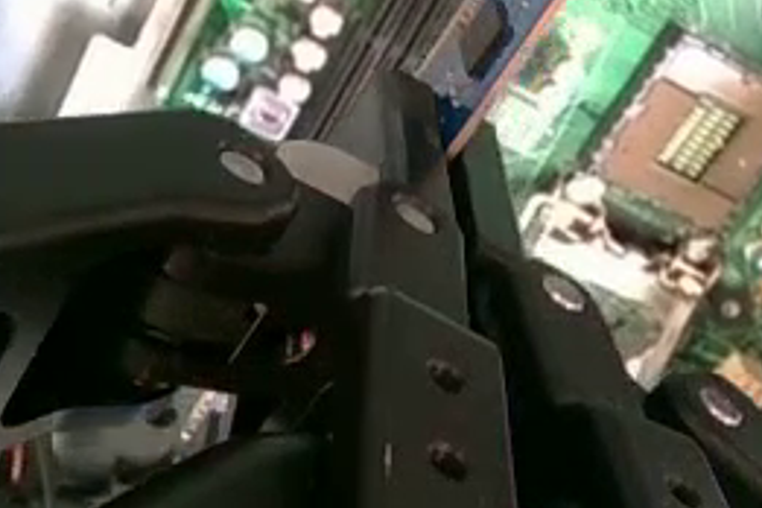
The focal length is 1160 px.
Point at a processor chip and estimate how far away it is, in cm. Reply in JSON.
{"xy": [707, 127], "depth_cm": 27.7}
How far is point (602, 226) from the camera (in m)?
0.286
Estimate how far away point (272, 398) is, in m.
0.110
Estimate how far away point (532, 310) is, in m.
0.118
